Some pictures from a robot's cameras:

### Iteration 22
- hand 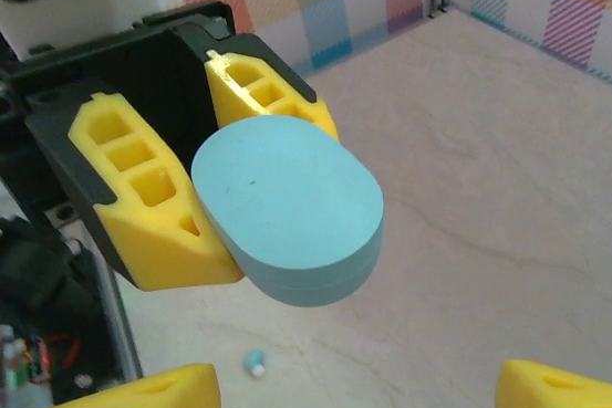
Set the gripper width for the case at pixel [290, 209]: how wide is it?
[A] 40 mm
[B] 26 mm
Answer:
[A]

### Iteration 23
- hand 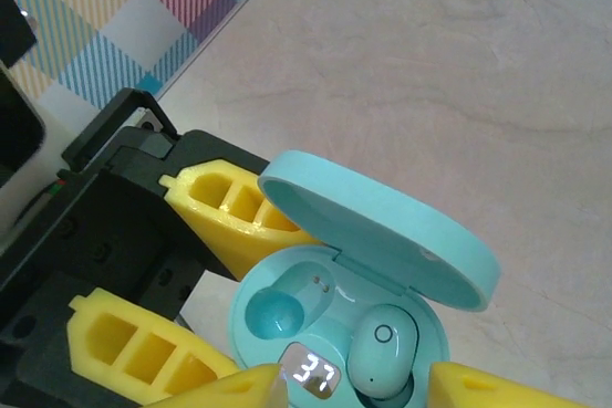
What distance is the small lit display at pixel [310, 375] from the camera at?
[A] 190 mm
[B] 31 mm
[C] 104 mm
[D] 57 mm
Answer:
[C]
